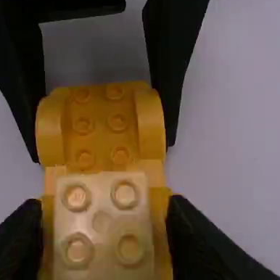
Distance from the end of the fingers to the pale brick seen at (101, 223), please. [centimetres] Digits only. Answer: 0.4
